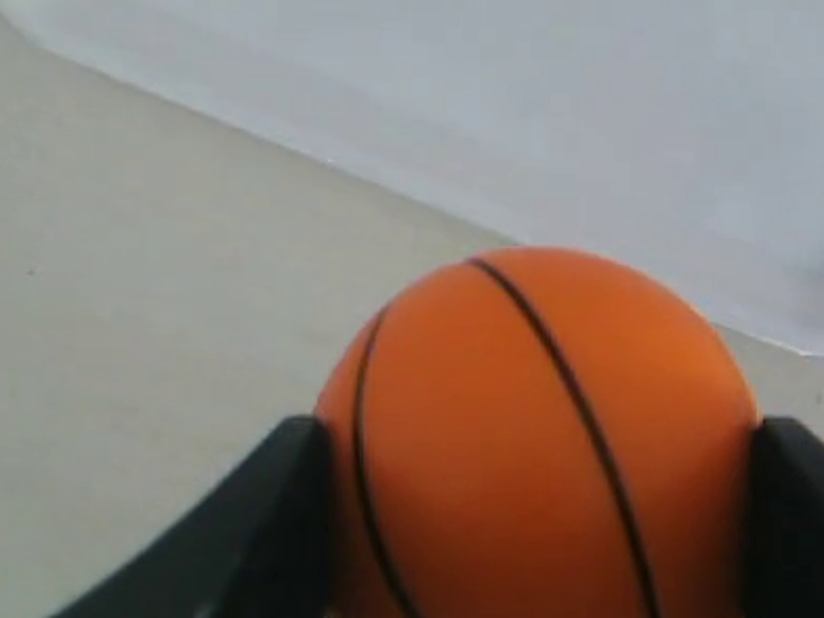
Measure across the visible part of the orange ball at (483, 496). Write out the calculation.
True size ≈ 4.3 cm
Opposite edges: (336, 483), (740, 521)
Apparent size = √((740 − 336)² + (521 − 483)²) = 406 px
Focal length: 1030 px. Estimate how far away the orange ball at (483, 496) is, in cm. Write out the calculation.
Depth = focal length × true size / apparent size = 1030 × 4.3 / 406 = 10.9 cm
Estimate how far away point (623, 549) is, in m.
0.10
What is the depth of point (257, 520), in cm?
9.1
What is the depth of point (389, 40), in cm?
26.8
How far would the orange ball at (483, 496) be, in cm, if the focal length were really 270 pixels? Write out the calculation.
Depth = focal length × true size / apparent size = 270 × 4.3 / 406 = 2.9 cm
